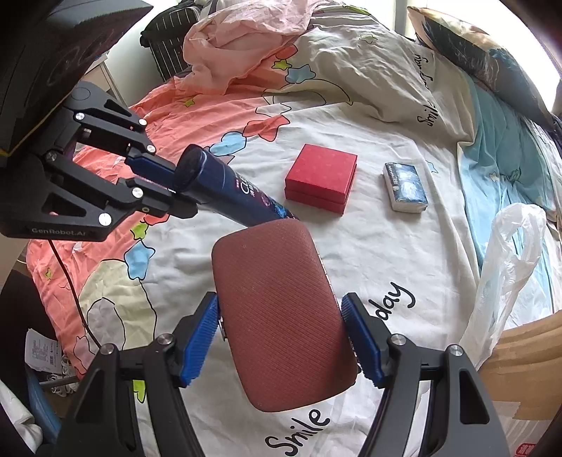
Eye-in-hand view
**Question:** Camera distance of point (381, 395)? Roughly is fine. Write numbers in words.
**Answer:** fourteen centimetres

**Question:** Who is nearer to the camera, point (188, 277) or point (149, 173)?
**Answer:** point (149, 173)

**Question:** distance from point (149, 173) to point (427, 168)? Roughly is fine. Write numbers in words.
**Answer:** thirty-two centimetres

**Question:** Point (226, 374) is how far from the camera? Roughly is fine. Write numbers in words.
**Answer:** seventeen centimetres

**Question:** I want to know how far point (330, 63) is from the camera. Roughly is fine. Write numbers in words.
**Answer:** twenty-eight centimetres

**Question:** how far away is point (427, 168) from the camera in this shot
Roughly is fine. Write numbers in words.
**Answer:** twenty-four centimetres

